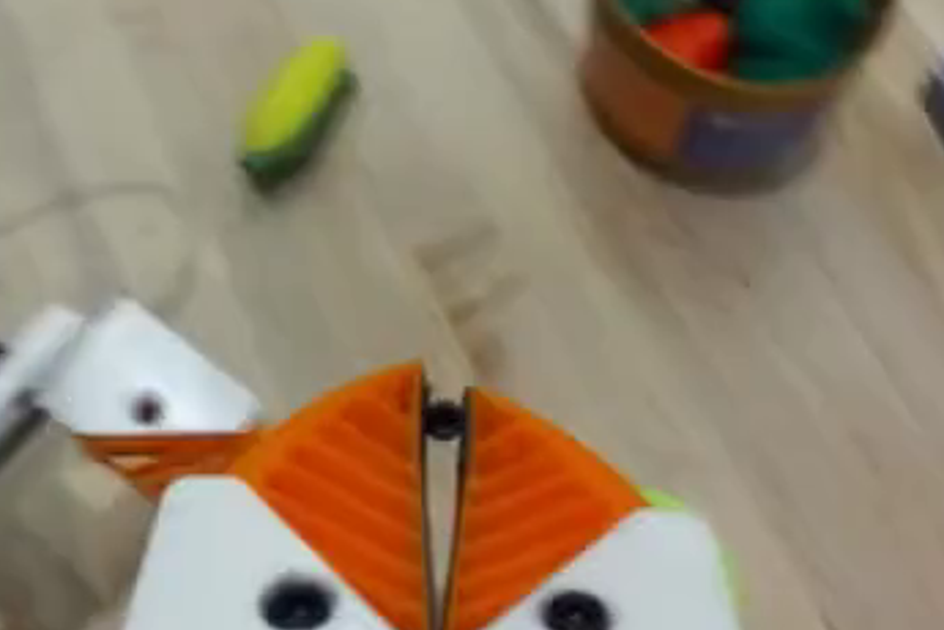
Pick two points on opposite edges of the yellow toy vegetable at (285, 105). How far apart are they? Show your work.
True span ≈ 3.5 cm
Opposite edges: (265, 91), (323, 132)
Span in pixels = √((323 − 265)² + (132 − 91)²) = 71 px
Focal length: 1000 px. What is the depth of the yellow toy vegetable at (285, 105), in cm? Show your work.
Depth = focal length × true span / span in pixels = 1000 × 3.5 / 71 = 49.3 cm
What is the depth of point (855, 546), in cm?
46.1
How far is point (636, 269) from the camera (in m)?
0.507
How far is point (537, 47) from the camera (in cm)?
55.3
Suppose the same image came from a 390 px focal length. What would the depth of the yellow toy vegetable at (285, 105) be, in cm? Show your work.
Depth = focal length × true span / span in pixels = 390 × 3.5 / 71 = 19.2 cm
